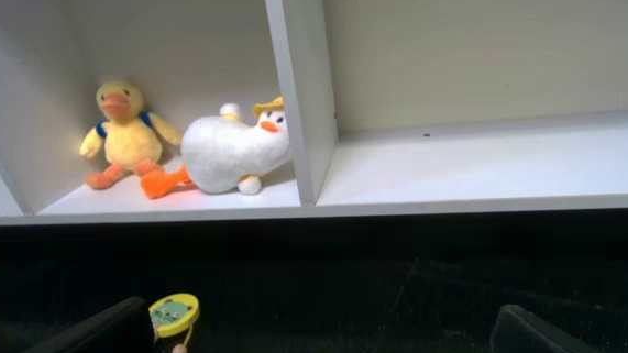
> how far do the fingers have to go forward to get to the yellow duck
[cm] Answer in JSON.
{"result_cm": 32.2}
